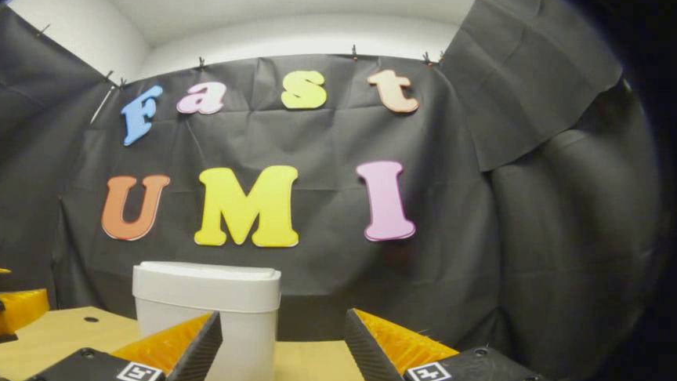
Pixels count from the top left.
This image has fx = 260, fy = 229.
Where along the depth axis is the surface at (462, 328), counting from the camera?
541 millimetres

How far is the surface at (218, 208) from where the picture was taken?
562 millimetres

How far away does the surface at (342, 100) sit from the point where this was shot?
596 millimetres

